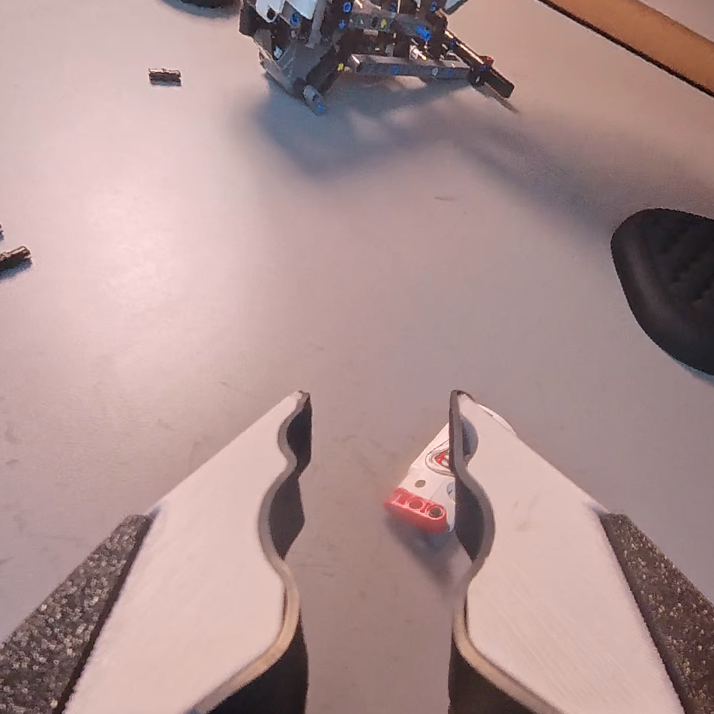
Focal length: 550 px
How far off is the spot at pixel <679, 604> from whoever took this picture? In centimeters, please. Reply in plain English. About 7.0 centimeters.
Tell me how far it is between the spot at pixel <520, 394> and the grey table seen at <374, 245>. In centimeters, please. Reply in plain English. 10.7 centimeters or so.
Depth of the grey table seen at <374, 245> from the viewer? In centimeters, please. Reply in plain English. 29.5 centimeters or so.
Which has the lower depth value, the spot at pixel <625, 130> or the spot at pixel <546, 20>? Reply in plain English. Looks like the spot at pixel <625, 130>.
